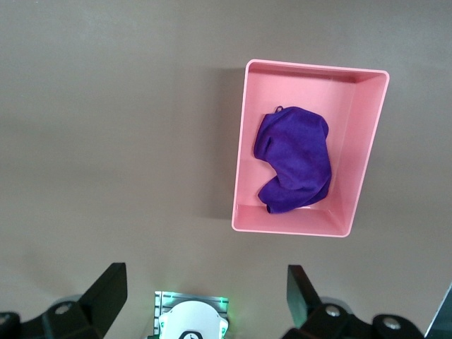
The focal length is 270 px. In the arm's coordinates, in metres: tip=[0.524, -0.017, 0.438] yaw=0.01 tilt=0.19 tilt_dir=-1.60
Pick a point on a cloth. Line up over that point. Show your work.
Cloth: at (296, 159)
Where the gripper would land: (221, 135)
Offset right in the picture ≈ 0.158 m
Offset up in the picture ≈ -0.047 m
Picture right, in the arm's axes = (cos(yaw), sin(yaw)) = (cos(0.01), sin(0.01)) = (1.000, 0.010)
Picture up, in the arm's axes = (-sin(yaw), cos(yaw)) = (-0.010, 1.000)
Move = offset right × picture right + offset up × picture up = 0.158 × (1.000, 0.010) + (-0.047) × (-0.010, 1.000) = (0.158, -0.045) m
Goal = tip + move = (0.524, -0.017) + (0.158, -0.045) = (0.682, -0.062) m
Length of the move = √(0.158² + (-0.045)²) = 0.164 m
Lined up before the move (within 0.02 m)? 0.164 ≥ 0.02, so no
